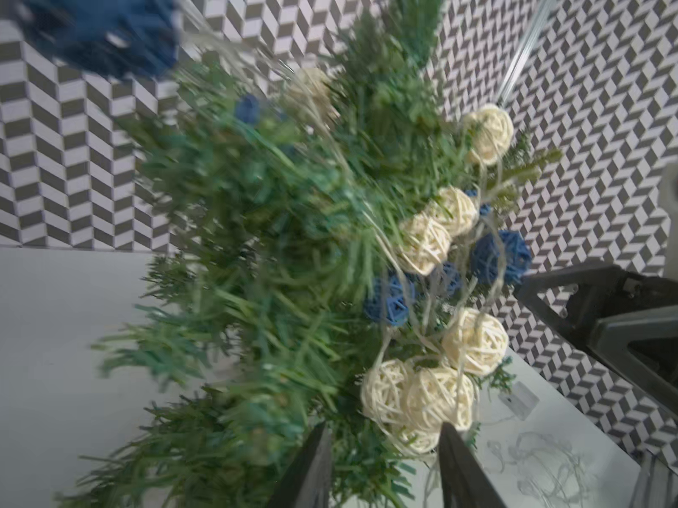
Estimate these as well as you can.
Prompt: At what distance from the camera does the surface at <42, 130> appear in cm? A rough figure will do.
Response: ~40 cm

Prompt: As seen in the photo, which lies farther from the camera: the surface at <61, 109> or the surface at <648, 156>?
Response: the surface at <648, 156>

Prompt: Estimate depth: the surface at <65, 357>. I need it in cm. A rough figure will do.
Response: ~33 cm

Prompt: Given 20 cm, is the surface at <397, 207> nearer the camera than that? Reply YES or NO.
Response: YES

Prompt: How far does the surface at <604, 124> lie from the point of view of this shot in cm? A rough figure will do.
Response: ~60 cm

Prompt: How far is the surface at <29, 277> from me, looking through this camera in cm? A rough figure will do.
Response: ~40 cm

